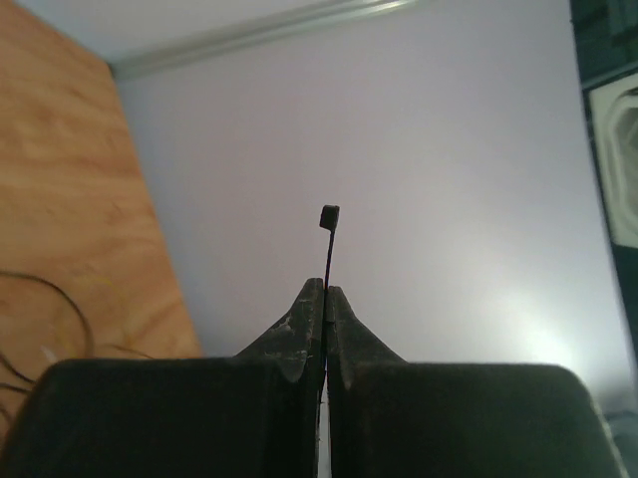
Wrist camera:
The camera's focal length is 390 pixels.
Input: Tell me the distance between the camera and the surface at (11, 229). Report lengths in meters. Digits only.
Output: 0.373
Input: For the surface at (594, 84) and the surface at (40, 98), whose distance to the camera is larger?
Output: surface at (594, 84)
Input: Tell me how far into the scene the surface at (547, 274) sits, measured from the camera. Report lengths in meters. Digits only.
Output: 0.844
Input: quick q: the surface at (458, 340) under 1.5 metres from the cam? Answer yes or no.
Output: Yes
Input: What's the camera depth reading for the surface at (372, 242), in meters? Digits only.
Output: 0.825
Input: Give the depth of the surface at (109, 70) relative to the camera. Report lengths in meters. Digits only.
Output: 0.695
